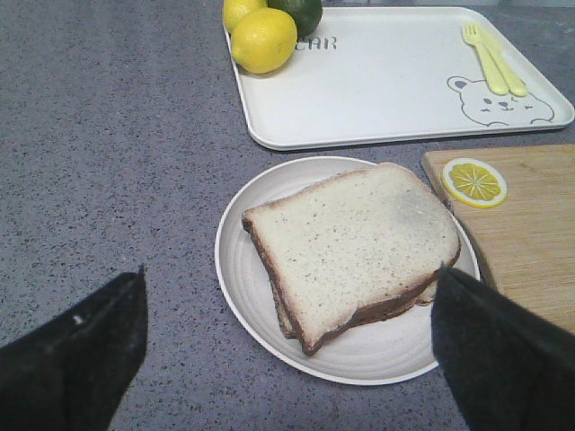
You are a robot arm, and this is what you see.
Which is closer to where the photo was taken from, the plate located at (386, 352) or the tray located at (380, 74)?
plate
